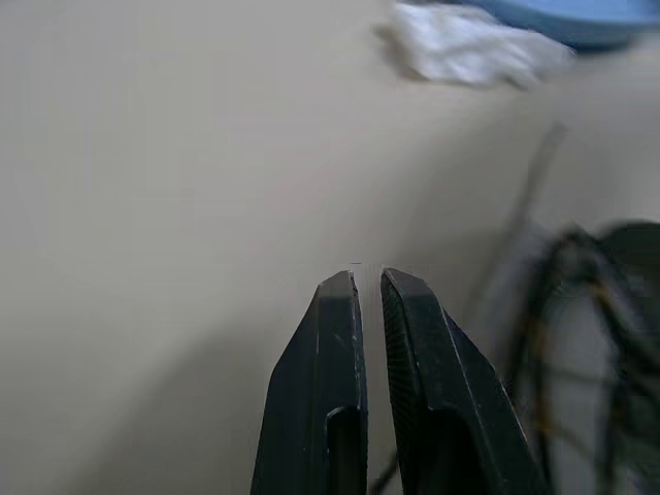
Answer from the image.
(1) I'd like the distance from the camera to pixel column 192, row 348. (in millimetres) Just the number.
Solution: 122
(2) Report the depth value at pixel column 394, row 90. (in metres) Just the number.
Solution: 0.228
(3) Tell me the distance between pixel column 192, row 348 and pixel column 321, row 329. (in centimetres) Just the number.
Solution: 6.6
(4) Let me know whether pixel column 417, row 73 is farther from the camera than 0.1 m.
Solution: Yes
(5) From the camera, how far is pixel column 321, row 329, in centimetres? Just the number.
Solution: 7.1
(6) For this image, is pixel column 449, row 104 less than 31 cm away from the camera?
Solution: Yes
